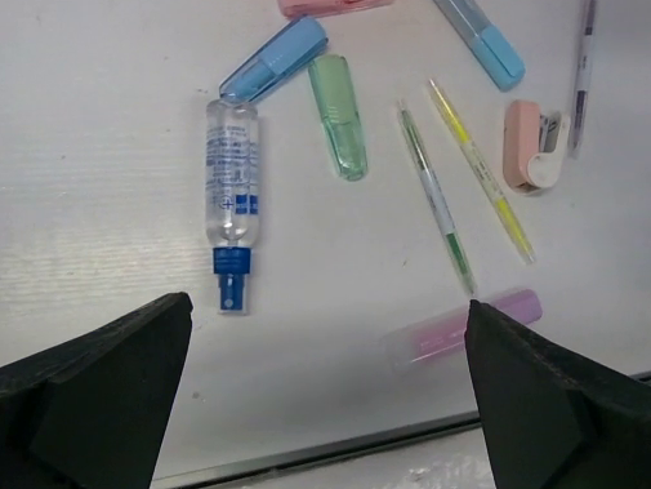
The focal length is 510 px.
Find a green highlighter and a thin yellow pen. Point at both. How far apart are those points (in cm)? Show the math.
Green highlighter: pixel (329, 71), depth ≈ 33.8 cm
Thin yellow pen: pixel (444, 106), depth ≈ 36.7 cm
Offset across the image ≈ 8.4 cm
Depth offset = 36.7 - 33.8 = 2.9 cm
Total distance = √(offset across the image² + depth offset²) = √(8.4² + 2.9²) = 8.9 cm
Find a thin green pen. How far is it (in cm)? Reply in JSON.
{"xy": [438, 204], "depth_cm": 35.8}
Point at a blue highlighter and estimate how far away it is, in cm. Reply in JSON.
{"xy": [484, 39], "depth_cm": 36.7}
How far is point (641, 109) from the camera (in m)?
0.41
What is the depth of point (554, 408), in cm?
8.5
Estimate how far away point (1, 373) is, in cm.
8.7
